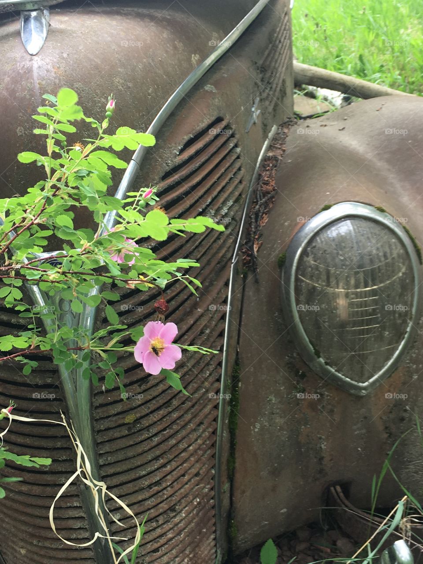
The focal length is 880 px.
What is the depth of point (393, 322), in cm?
121.8
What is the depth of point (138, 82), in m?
1.158
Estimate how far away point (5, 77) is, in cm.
110.7
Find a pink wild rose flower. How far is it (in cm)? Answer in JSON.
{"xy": [158, 347], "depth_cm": 93.2}
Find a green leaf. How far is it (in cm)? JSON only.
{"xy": [127, 139], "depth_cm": 89.2}
